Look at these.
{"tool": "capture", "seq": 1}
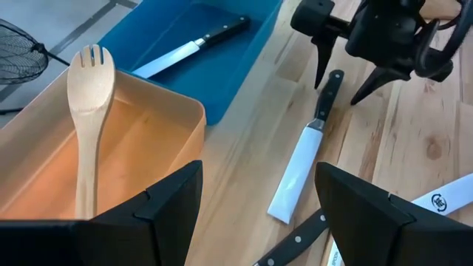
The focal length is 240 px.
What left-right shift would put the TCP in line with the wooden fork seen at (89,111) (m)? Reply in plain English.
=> The left/right displacement of the wooden fork seen at (89,111) relative to the tool tip is 0.179 m left.
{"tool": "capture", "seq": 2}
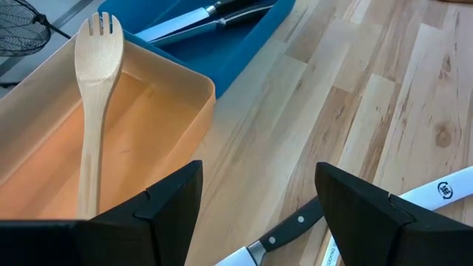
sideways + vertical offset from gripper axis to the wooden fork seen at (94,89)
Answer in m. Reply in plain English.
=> The gripper is lined up with the wooden fork seen at (94,89) once it moves 0.166 m left and 0.015 m up.
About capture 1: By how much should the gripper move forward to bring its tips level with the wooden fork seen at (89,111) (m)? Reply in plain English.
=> Along where the gripper points, the separation between its tips and the wooden fork seen at (89,111) is 0.164 m.
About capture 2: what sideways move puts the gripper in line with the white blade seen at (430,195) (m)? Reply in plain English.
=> The off-center distance of the white blade seen at (430,195) from the gripper centerline is 0.204 m right.
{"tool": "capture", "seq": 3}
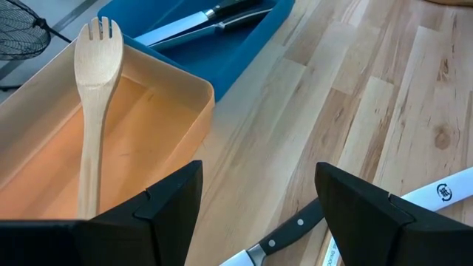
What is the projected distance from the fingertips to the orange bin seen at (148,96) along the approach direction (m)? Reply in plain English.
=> The approach-axis offset between the TCP and the orange bin seen at (148,96) is 0.229 m.
